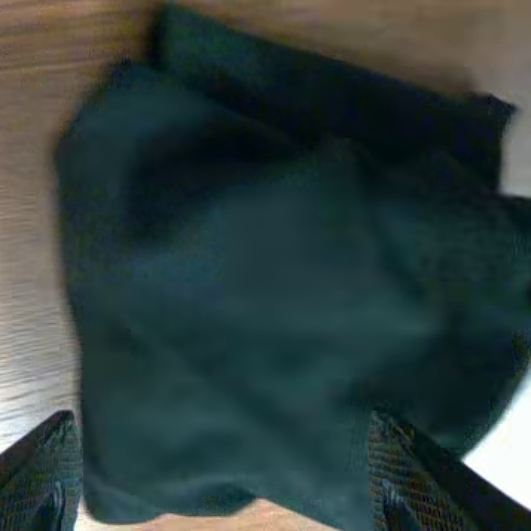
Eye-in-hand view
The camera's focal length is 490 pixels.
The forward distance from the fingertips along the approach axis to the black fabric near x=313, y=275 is 10.4 cm.
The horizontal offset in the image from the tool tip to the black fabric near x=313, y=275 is 3.5 cm right.
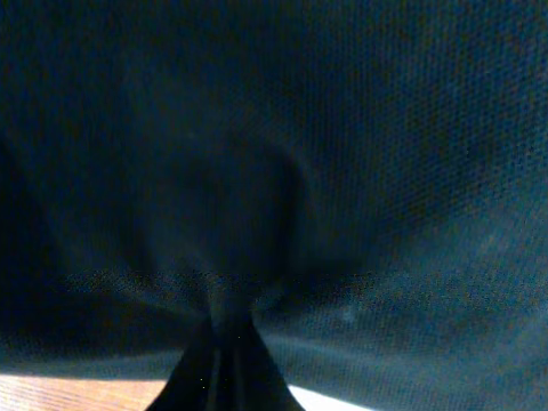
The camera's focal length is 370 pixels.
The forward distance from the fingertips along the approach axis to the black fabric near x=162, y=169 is 1.7 cm.
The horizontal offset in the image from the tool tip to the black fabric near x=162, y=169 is 1.6 cm left.
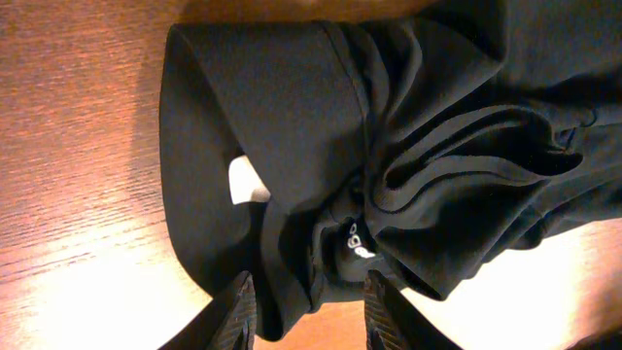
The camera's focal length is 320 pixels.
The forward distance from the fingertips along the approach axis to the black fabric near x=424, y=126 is 8.2 cm.
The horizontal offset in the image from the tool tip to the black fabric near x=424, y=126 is 5.7 cm right.
